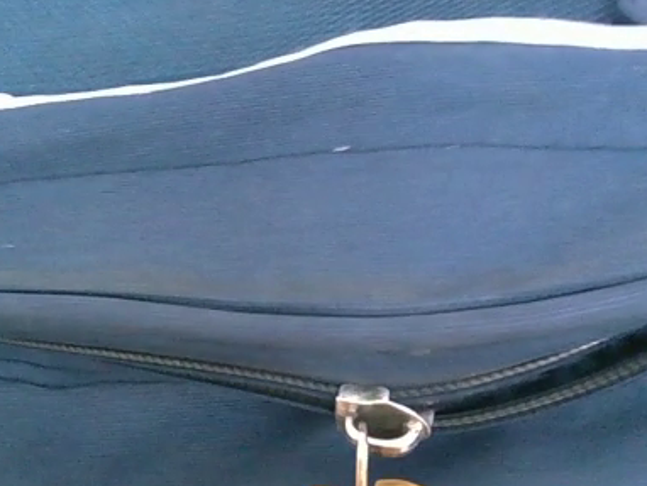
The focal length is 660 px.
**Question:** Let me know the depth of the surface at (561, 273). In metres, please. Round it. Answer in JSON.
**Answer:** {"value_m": 0.09}

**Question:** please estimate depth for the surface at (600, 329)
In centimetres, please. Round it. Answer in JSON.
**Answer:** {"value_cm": 9}

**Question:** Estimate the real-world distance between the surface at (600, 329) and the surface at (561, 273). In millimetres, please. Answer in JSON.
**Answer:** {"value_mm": 10}

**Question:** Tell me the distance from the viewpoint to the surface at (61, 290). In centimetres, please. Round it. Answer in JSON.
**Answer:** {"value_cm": 11}

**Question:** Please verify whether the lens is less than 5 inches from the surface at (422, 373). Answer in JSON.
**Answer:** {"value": true}

